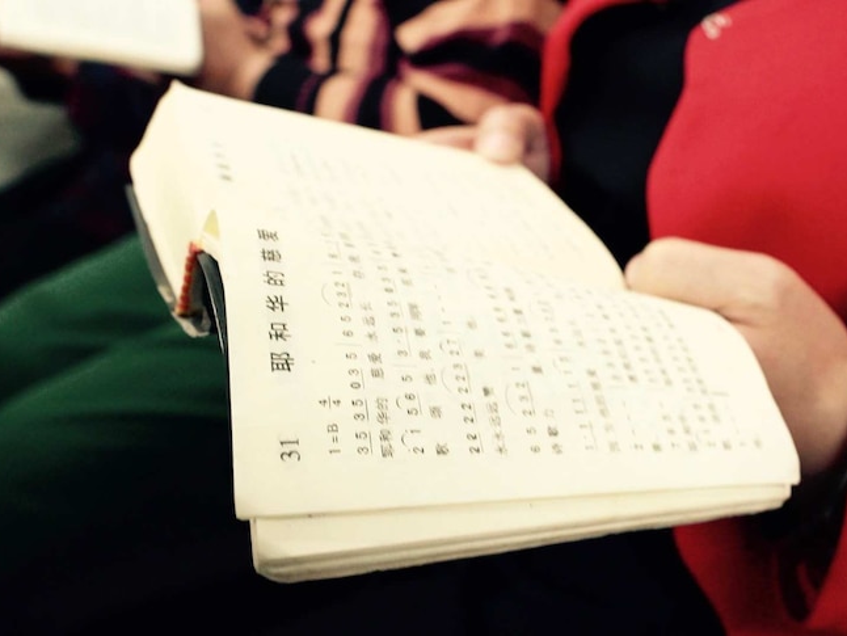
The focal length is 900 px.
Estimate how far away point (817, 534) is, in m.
0.352
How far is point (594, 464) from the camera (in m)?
0.255
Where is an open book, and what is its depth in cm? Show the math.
Location: (435, 350)
Edges: (137, 198), (771, 508)
Span in pixels = sqrt((771 - 137)^2 + (508 - 198)^2) = 706 px
Physical span ≈ 21.0 cm
Depth = focal length * physical span / span in pixels = 900 * 21.0 / 706 = 26.8 cm
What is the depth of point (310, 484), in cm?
22.0
